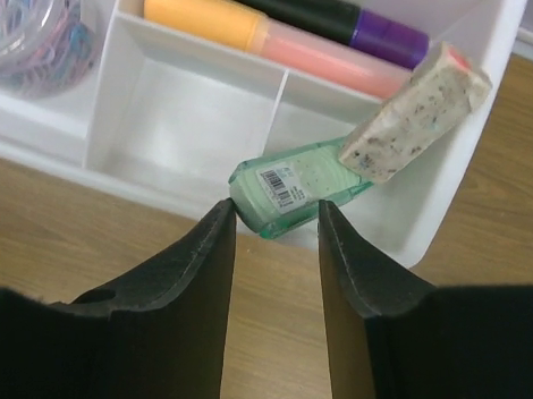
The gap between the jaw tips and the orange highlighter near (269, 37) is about 6.2 cm.
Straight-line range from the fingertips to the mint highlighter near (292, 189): 1.0 cm.
